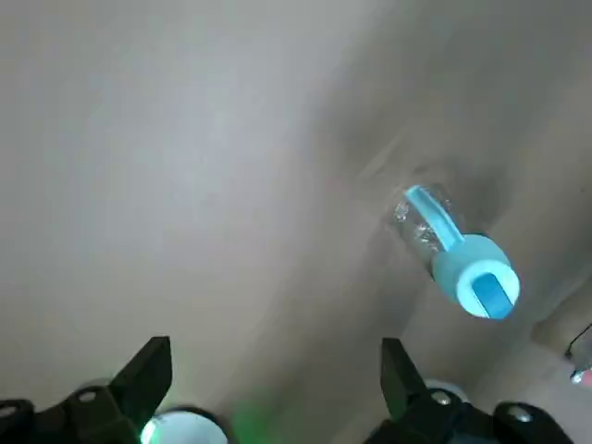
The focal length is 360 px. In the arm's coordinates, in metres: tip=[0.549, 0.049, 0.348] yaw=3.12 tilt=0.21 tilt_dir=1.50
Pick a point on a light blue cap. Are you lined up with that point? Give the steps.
Light blue cap: at (472, 268)
Where the gripper would land: (298, 179)
Error right in the image: about 0.158 m
Error up in the image: about -0.040 m
Image right, in the arm's axes = (cos(yaw), sin(yaw)) = (cos(3.12), sin(3.12)) = (-1.000, 0.022)
Image up, in the arm's axes = (-sin(yaw), cos(yaw)) = (-0.022, -1.000)
Move = error right * image right + error up * image up = 0.158 * (-1.000, 0.022) + (-0.040) * (-0.022, -1.000) = (-0.157, 0.043) m
New position = tip + move = (0.549, 0.049) + (-0.157, 0.043) = (0.392, 0.092) m
Length of the move = sqrt((-0.157)^2 + 0.043^2) = 0.163 m
Lined up (within 0.02 m)? 0.163 >= 0.02, so no
